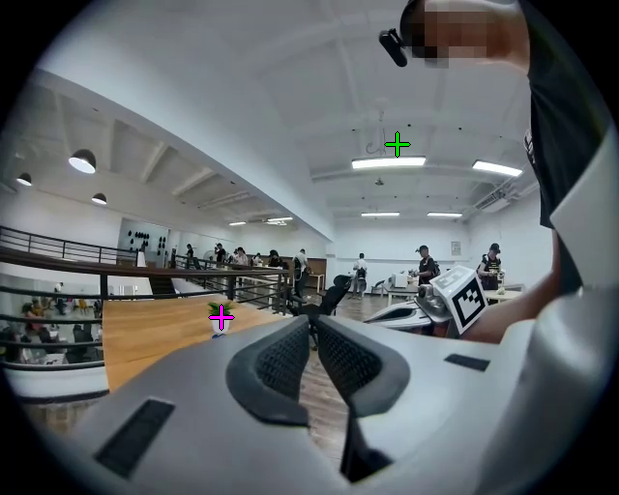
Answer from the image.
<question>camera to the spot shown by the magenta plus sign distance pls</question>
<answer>roughly 0.61 metres</answer>
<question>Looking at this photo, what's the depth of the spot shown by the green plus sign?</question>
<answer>roughly 2.39 metres</answer>
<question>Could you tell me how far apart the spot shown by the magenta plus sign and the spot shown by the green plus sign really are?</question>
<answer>roughly 3.75 metres</answer>
